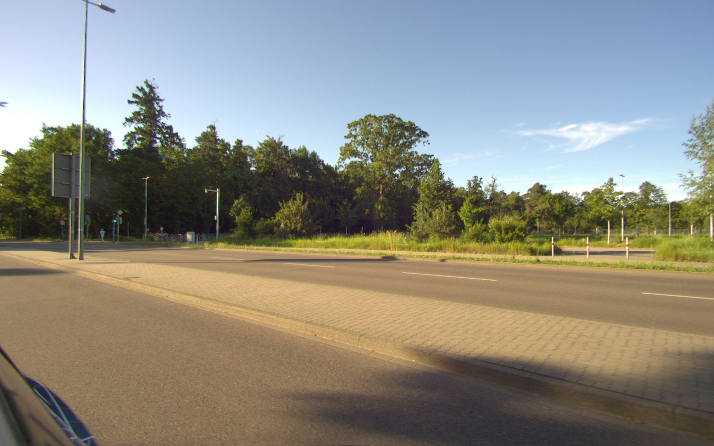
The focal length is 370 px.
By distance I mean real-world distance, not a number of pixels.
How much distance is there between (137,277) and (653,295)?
1346cm

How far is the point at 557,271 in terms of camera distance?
1206cm

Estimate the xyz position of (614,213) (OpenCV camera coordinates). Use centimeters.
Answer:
(2517, -77, 3544)

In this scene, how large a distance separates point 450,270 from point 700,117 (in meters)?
12.5

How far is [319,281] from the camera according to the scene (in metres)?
10.6

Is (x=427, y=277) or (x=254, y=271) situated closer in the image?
(x=427, y=277)

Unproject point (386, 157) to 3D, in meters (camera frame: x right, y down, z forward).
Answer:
(6.41, -11.37, 67.46)

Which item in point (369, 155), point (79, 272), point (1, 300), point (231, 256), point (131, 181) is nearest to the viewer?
point (1, 300)

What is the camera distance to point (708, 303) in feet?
21.9

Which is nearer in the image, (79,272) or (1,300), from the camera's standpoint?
(1,300)

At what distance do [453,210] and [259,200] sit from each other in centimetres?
6117

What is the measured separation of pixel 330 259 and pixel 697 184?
16.8 metres

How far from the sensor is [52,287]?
1070 cm

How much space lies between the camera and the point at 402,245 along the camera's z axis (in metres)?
26.4

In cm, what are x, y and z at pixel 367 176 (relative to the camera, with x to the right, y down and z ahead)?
(351, -944, 7915)

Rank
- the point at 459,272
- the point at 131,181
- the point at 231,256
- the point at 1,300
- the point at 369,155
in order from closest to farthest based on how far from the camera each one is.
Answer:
the point at 1,300
the point at 459,272
the point at 231,256
the point at 131,181
the point at 369,155

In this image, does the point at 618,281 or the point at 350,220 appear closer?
the point at 618,281

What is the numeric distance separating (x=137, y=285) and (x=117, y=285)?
1054 millimetres

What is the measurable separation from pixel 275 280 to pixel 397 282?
12.3 feet

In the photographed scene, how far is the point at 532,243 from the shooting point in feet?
72.9

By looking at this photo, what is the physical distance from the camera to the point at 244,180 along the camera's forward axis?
2905 inches

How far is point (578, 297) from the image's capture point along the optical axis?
7.54m

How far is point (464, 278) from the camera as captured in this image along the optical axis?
35.7 feet
